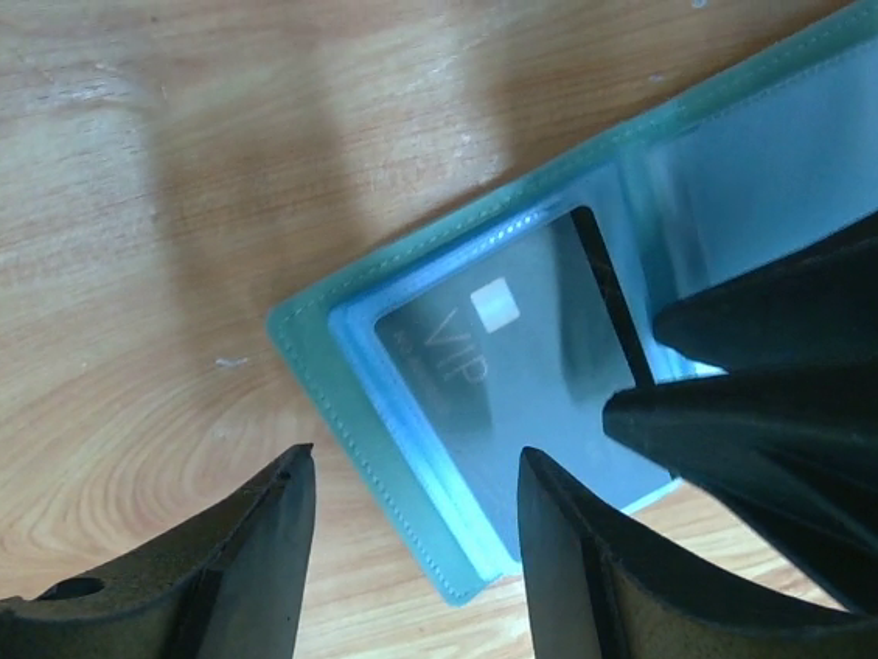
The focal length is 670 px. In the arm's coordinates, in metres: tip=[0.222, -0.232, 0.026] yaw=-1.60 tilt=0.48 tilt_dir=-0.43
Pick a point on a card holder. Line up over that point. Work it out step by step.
Card holder: pixel (460, 348)
Spot straight below the gripper: (399, 417)
Error right in the picture ≈ 0.014 m
Error up in the picture ≈ 0.018 m
Picture right, in the arm's axes = (cos(yaw), sin(yaw)) = (cos(-1.60), sin(-1.60)) = (-0.029, -1.000)
Picture up, in the arm's axes = (-sin(yaw), cos(yaw)) = (1.000, -0.029)
Move = error right × picture right + error up × picture up = 0.014 × (-0.029, -1.000) + 0.018 × (1.000, -0.029) = (0.018, -0.015) m
Goal = tip + move = (0.222, -0.232) + (0.018, -0.015) = (0.240, -0.247) m
Length of the move = √(0.018² + (-0.015)²) = 0.023 m
Lined up before the move (within 0.02 m)? 0.023 ≥ 0.02, so no
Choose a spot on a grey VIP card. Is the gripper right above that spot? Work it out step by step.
Grey VIP card: pixel (502, 342)
Spot straight below the gripper: (399, 417)
Error right in the picture ≈ 0.024 m
Error up in the picture ≈ 0.020 m
Picture right, in the arm's axes = (cos(yaw), sin(yaw)) = (cos(-1.60), sin(-1.60)) = (-0.029, -1.000)
Picture up, in the arm's axes = (-sin(yaw), cos(yaw)) = (1.000, -0.029)
Move = error right × picture right + error up × picture up = 0.024 × (-0.029, -1.000) + 0.020 × (1.000, -0.029) = (0.019, -0.025) m
Goal = tip + move = (0.222, -0.232) + (0.019, -0.025) = (0.241, -0.257) m
Length of the move = √(0.019² + (-0.025)²) = 0.031 m
Lined up (within 0.02 m)? 0.031 ≥ 0.02, so no
